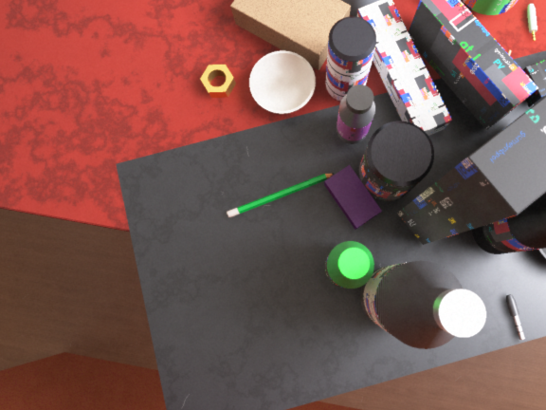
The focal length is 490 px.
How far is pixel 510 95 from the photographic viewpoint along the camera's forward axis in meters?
0.540

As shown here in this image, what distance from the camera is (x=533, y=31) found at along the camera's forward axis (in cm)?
63.5

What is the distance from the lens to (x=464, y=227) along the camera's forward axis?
43.2cm

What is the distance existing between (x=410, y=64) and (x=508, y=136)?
306 mm

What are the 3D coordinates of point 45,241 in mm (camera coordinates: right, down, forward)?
(-616, 98, 1376)

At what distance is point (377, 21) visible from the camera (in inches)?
24.37

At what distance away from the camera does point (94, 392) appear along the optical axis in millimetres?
1022

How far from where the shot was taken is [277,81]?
65.7cm

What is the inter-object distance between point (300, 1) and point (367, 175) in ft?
0.819

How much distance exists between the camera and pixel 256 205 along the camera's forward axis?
2.067 feet

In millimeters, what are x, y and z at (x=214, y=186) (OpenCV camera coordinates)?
(-76, -25, 646)

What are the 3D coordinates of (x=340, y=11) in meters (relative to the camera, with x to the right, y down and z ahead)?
(0.088, -0.249, 0.619)

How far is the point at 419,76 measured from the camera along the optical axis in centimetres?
60.3

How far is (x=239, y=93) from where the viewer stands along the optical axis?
663mm

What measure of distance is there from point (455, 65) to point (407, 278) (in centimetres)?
32.1
